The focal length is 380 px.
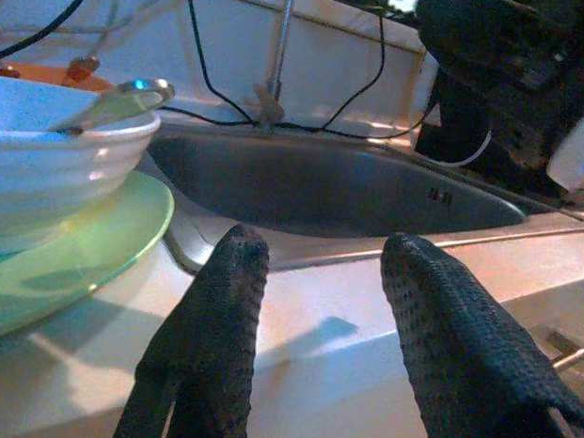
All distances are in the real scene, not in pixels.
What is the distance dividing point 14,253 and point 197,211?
0.404 feet

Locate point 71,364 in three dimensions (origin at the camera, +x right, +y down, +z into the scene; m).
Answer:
(-0.080, 0.053, 0.138)

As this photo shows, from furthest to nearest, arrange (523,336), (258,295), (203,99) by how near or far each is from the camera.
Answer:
(203,99)
(258,295)
(523,336)

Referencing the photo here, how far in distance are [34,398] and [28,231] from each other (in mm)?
74

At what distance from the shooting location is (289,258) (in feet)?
0.81

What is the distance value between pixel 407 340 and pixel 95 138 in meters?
0.13

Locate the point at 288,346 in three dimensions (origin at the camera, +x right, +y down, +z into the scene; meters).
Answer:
(-0.001, 0.059, 0.176)

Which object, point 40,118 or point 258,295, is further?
point 40,118

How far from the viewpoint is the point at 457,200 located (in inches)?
24.21

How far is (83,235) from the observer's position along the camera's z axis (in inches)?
7.90

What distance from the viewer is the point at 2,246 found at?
0.547 ft

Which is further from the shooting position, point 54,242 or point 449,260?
point 54,242

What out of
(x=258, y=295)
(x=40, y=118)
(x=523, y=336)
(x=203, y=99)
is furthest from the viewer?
(x=203, y=99)

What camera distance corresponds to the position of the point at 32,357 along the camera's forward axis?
136 millimetres

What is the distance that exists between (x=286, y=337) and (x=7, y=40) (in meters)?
0.51

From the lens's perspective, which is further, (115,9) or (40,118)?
(115,9)

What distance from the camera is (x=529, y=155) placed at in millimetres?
156

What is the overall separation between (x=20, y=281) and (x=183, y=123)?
1.519ft

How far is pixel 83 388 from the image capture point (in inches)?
5.15

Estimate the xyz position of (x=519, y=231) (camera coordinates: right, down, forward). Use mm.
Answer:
(249, 14, 413)

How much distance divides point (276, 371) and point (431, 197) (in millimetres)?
555

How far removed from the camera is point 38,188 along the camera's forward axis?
0.15m

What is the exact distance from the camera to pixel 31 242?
0.574 feet
